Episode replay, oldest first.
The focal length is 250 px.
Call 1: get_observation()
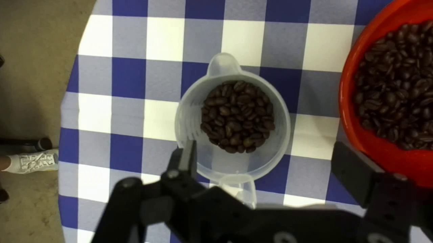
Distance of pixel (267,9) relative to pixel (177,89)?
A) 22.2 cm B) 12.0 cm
B
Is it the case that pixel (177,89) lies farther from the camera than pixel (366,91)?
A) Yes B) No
A
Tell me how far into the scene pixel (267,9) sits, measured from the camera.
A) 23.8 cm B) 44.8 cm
A
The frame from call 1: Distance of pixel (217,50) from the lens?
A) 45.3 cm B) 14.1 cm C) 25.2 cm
C
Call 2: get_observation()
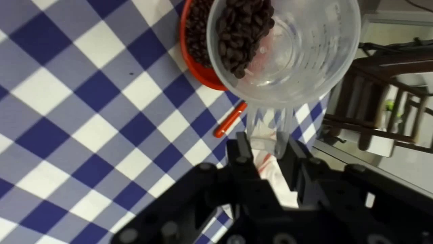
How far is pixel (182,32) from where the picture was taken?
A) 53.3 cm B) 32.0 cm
B
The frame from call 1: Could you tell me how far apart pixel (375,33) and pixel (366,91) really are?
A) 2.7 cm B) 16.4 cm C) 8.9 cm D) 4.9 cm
D
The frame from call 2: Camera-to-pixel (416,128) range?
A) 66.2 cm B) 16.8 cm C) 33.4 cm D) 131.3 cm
D
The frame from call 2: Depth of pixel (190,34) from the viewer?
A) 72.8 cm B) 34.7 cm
B
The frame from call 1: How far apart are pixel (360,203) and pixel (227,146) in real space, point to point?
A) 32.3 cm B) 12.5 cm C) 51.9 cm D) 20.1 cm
B
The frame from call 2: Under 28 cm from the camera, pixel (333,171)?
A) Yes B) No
A
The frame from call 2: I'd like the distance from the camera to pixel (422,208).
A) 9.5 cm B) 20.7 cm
A
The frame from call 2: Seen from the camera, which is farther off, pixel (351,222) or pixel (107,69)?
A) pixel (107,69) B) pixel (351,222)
A
